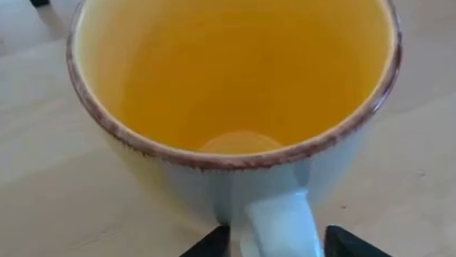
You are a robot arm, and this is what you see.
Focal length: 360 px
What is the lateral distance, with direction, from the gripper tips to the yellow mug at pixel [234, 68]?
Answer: 14 mm left
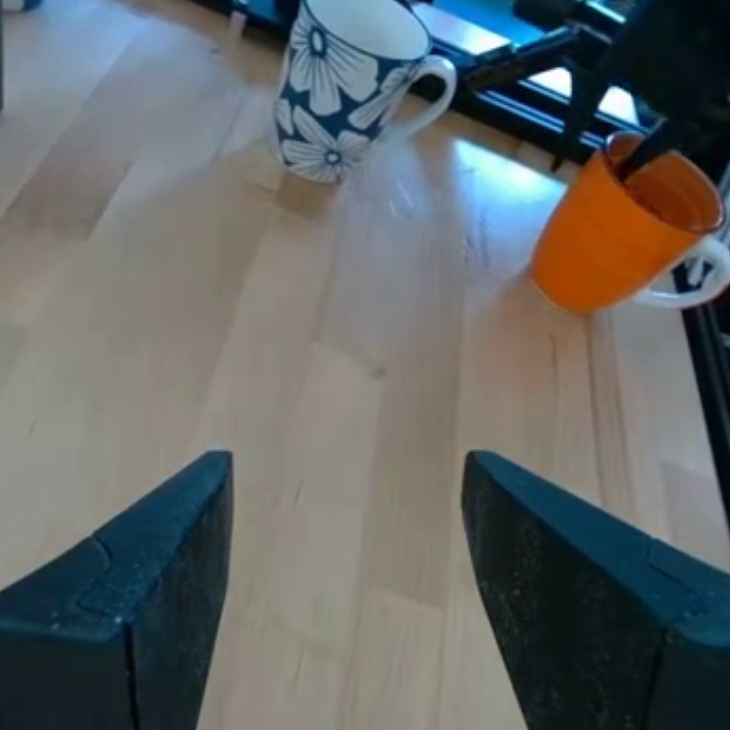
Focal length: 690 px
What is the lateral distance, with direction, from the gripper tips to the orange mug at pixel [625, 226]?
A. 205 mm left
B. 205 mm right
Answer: B. 205 mm right
